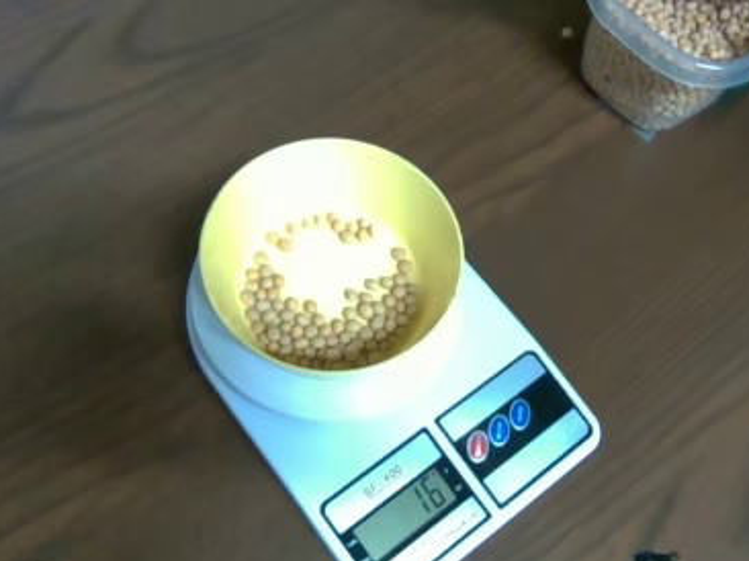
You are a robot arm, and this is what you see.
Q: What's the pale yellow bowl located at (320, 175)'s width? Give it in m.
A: 0.117 metres
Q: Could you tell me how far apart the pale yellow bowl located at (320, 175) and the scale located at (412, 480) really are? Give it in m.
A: 0.159 metres
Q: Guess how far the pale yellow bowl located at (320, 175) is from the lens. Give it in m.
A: 0.332 metres
